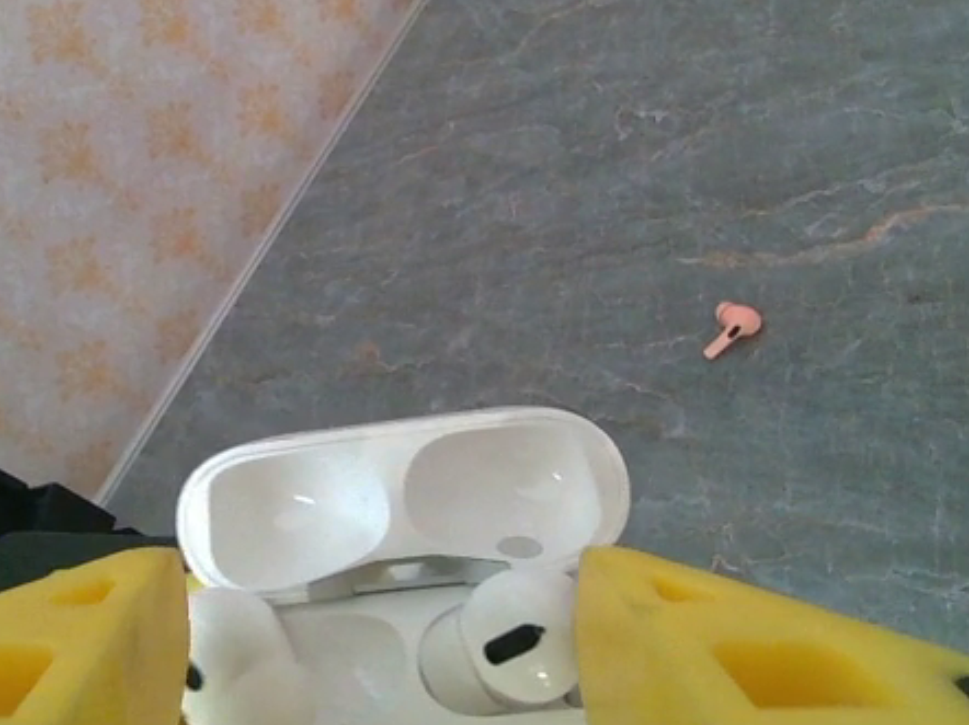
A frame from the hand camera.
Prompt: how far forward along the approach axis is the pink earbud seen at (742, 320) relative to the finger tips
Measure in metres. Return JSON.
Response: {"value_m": 0.301}

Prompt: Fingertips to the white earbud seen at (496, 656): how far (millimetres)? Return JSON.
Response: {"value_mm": 19}

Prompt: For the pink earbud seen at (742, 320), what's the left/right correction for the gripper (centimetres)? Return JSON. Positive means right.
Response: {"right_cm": 18.1}

